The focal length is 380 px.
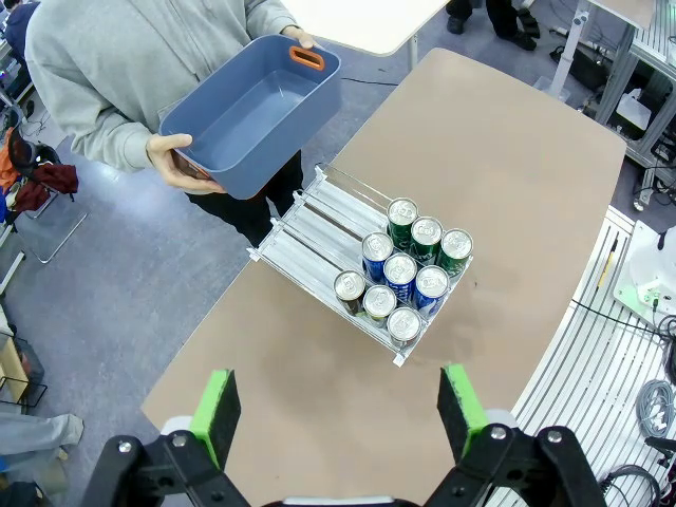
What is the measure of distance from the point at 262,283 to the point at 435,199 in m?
0.399

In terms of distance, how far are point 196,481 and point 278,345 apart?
2.121 ft

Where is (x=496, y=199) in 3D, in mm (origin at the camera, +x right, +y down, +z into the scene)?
(333, -121, 751)

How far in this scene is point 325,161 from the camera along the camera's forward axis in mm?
1958

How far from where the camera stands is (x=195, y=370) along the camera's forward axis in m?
0.718

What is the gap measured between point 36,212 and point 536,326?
3.123 m

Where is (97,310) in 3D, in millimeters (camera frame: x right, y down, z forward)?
(-1356, 300, 1823)

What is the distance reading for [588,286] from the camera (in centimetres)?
77.9

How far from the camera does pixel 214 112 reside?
25.00 inches

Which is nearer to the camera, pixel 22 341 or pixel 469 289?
pixel 469 289

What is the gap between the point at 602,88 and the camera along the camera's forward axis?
182.0 centimetres

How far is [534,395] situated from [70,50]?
43.53 inches

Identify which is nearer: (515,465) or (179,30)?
(515,465)

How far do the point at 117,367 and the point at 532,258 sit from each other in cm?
191.2

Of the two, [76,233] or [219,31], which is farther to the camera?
[76,233]

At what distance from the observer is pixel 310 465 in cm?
62.3

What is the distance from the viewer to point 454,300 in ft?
2.272

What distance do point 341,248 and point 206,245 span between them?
1301 millimetres

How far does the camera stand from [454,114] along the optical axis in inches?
33.30

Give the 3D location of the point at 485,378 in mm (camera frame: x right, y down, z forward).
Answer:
(265, 221, 632)

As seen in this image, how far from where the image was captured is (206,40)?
0.589m

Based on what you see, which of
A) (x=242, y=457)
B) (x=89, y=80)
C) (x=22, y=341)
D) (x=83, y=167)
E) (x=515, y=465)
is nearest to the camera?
(x=515, y=465)

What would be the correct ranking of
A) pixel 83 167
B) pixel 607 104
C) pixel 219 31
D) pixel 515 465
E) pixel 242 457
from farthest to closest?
pixel 83 167 > pixel 607 104 > pixel 242 457 > pixel 219 31 > pixel 515 465
